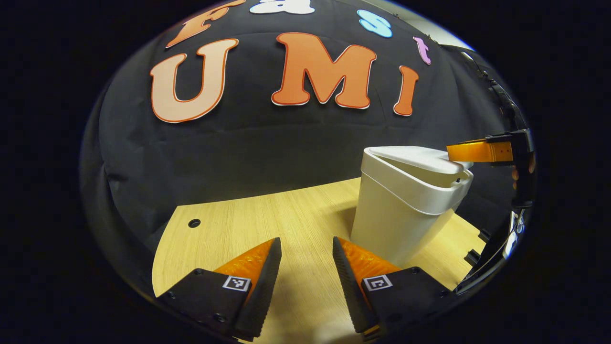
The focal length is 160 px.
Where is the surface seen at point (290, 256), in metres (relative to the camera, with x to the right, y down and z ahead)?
(-0.037, 0.243, 0.349)

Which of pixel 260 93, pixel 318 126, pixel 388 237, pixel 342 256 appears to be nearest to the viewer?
pixel 342 256

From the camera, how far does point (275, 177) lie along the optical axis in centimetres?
53.0

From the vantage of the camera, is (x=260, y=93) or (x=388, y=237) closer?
(x=388, y=237)

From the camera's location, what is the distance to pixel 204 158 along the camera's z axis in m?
0.396

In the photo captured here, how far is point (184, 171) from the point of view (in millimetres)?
392

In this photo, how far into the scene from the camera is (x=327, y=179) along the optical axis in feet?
2.030

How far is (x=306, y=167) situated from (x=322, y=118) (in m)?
0.205

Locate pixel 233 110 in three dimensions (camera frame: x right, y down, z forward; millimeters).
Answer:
(-191, -198, 348)

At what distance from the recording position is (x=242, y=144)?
0.417 m

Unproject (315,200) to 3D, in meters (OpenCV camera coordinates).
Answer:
(0.042, 0.110, 0.569)

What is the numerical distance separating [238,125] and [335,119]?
0.306 m

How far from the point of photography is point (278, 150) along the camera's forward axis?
18.61 inches

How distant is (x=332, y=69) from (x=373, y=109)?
0.231 m

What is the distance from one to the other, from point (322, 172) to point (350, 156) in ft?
0.434

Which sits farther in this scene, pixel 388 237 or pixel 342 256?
pixel 388 237

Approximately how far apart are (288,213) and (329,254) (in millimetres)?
220

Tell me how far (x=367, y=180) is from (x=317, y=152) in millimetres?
273

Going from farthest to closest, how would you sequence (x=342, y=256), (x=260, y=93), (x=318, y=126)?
(x=318, y=126) → (x=260, y=93) → (x=342, y=256)

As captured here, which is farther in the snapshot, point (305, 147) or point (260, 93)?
point (305, 147)

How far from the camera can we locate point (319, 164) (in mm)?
560

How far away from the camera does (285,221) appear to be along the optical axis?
0.477 metres

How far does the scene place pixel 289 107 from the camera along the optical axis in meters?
0.398
